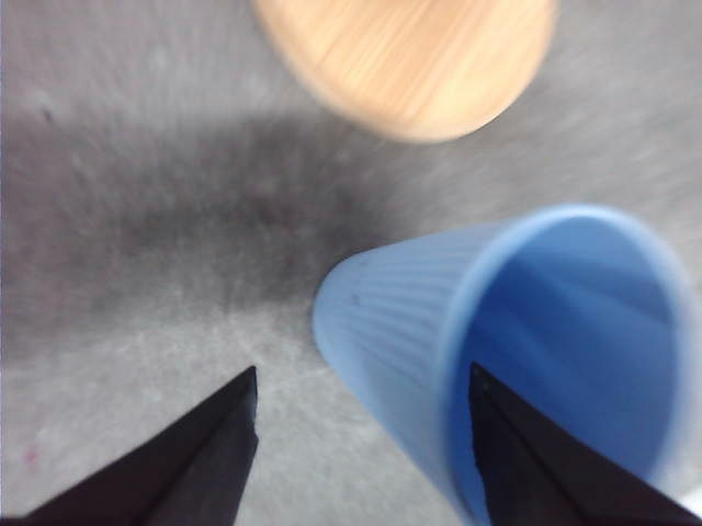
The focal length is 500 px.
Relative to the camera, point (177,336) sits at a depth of 181 mm.
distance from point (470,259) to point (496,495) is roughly 50 mm
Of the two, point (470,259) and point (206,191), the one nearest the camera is point (470,259).
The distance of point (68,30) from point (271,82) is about 69 mm.
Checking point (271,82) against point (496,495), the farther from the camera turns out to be point (271,82).
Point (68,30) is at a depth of 165 mm.
